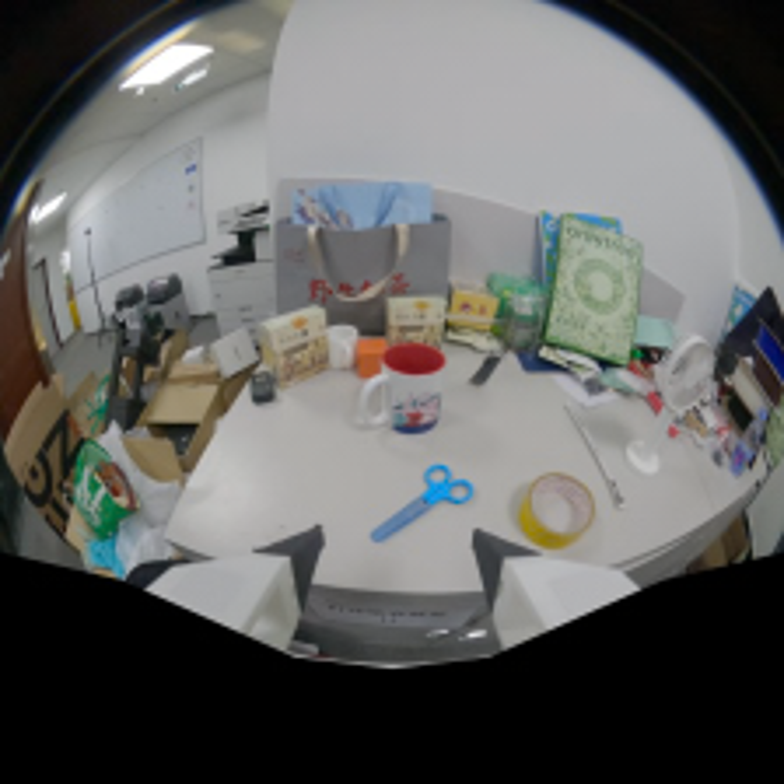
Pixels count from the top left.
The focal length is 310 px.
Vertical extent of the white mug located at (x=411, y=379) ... 0.091 metres
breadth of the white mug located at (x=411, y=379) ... 0.089 metres
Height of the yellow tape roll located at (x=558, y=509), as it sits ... 0.033 metres
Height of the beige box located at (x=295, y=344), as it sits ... 0.113 metres
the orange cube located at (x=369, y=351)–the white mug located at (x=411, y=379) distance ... 0.133 metres
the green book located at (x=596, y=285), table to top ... 0.271 metres
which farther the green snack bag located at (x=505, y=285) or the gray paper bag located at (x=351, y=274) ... the green snack bag
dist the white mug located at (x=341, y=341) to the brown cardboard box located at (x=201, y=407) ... 0.500 metres
